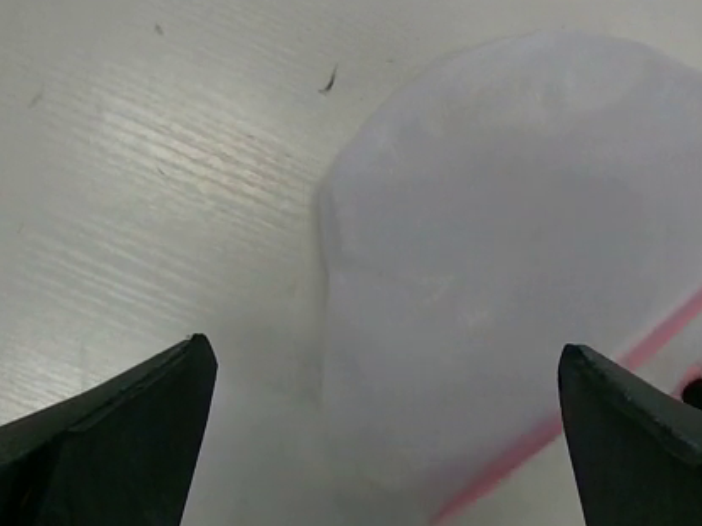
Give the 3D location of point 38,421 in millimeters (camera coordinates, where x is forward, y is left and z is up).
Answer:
(101, 46, -24)

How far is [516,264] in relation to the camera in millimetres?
294

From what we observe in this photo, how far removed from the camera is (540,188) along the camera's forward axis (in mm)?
296

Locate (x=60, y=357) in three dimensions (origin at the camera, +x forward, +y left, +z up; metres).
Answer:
(0.265, 0.112, -0.037)

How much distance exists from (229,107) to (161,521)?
18.8 cm

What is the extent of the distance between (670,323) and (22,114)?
11.52 inches

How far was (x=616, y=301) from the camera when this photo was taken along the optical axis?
300 millimetres

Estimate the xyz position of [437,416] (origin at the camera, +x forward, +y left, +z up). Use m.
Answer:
(0.288, -0.038, -0.068)

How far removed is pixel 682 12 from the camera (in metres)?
0.31

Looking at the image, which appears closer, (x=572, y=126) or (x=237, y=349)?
(x=237, y=349)

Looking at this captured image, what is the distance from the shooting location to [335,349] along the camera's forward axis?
0.922 ft

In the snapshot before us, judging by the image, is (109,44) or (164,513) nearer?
(164,513)

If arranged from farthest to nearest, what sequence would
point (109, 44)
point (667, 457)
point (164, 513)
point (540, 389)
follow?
point (540, 389) > point (109, 44) > point (164, 513) > point (667, 457)

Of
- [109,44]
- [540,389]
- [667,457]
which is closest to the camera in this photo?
[667,457]

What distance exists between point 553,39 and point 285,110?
0.13 meters

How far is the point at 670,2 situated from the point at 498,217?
0.14 meters

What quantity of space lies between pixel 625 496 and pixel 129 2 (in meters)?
0.26

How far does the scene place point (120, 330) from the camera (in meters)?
0.27

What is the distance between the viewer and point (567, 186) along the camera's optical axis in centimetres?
29.8

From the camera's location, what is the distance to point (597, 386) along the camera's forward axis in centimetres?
11.8

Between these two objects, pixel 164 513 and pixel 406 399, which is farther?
pixel 406 399

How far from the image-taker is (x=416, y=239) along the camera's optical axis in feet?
0.94

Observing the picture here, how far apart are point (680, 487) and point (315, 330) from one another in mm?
207
